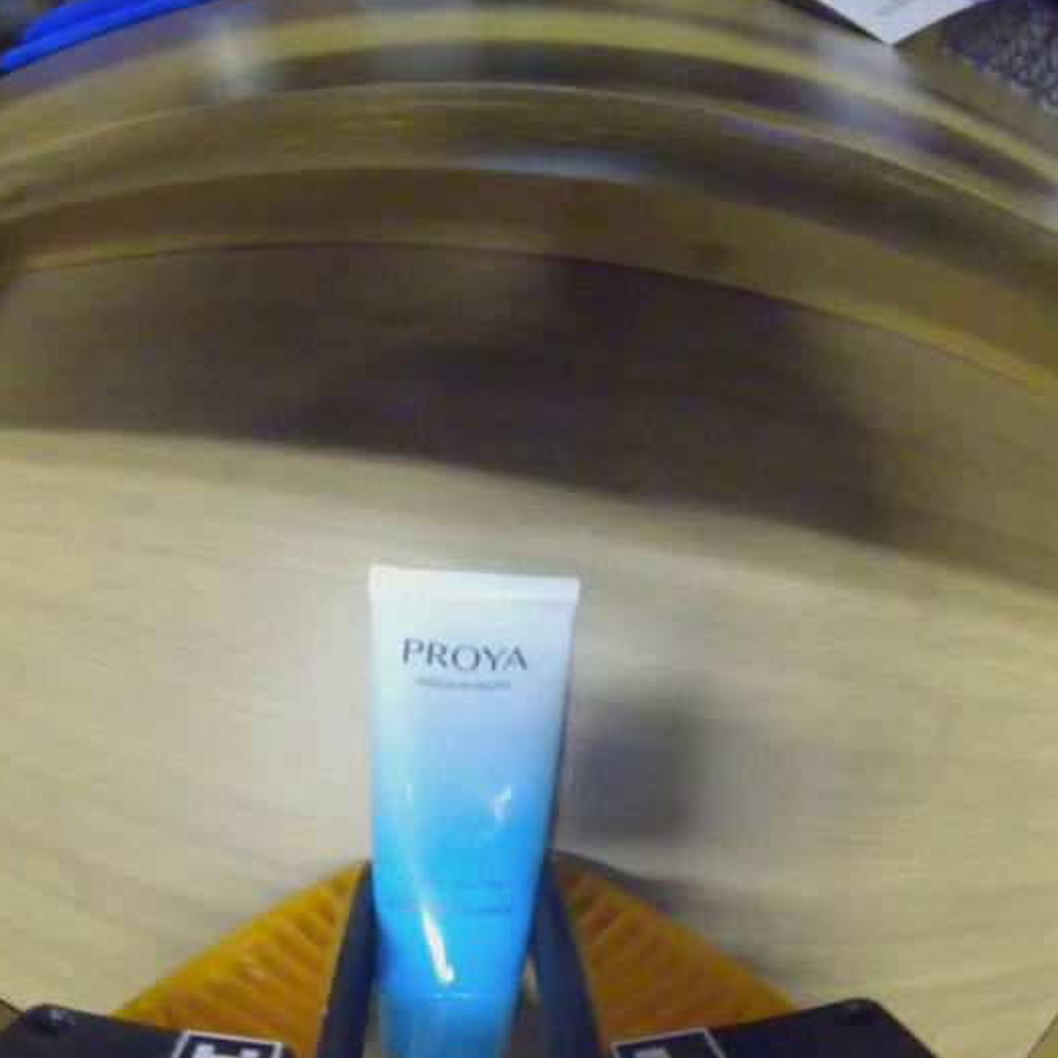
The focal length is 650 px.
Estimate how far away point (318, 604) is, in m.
0.161
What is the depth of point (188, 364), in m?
0.182
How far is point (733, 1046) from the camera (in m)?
0.061
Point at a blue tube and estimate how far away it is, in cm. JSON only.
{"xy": [469, 628], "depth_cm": 10.8}
